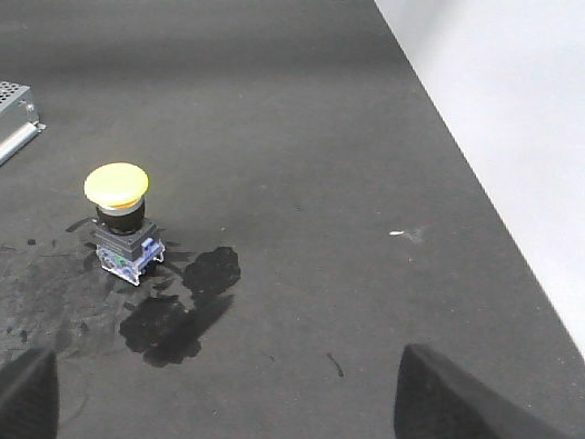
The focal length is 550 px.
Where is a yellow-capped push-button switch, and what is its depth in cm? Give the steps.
Pixel: (116, 186)
Edges: (85, 185), (148, 185)
Size in the image = 148 - 85 = 63 px
Real size ≈ 3.8 cm
Distance = focal length * real size / size in the image = 550 * 3.8 / 63 = 33.2 cm
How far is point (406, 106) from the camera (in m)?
0.535
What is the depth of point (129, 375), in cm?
32.6
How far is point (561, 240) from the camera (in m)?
0.350
